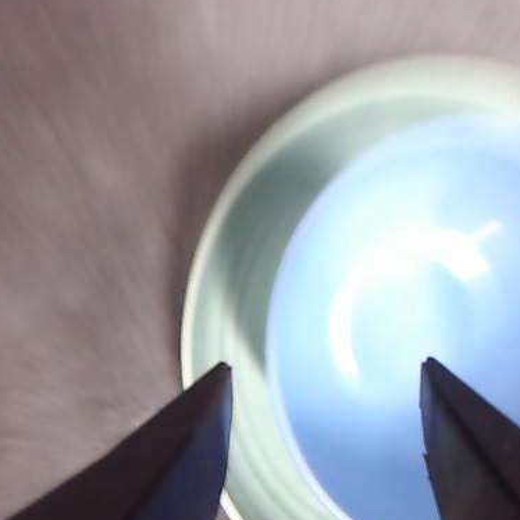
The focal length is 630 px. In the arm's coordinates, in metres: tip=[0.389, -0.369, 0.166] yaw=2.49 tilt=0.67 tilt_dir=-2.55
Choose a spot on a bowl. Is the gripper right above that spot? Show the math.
Bowl: at (458, 339)
Spot straight below the gripper: (249, 389)
Gap right in the image: about 0.089 m
Gap up in the image: about 0.022 m
Image right, in the arm's axes = (cos(yaw), sin(yaw)) = (cos(2.49), sin(2.49)) = (-0.795, 0.606)
Image up, in the arm's axes = (-sin(yaw), cos(yaw)) = (-0.606, -0.795)
Move = gap right * image right + gap up * image up = 0.089 * (-0.795, 0.606) + 0.022 * (-0.606, -0.795) = (-0.084, 0.036) m
New position = tip + move = (0.389, -0.369) + (-0.084, 0.036) = (0.305, -0.333) m
Distance to move = sqrt((-0.084)^2 + 0.036^2) = 0.091 m
Lined up (within 0.02 m)? 0.091 >= 0.02, so no
